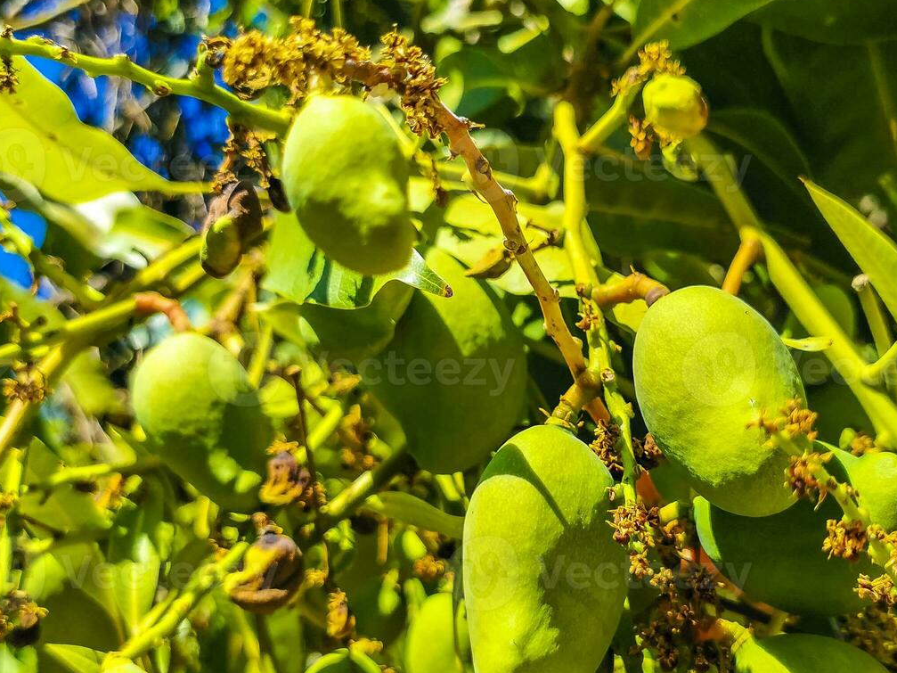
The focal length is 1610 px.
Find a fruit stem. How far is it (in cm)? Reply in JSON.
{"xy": [590, 291], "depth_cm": 57.3}
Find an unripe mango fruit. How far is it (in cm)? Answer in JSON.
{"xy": [542, 573], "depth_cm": 50.9}
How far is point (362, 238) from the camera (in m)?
0.470
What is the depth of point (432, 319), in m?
0.607
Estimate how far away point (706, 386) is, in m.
0.516
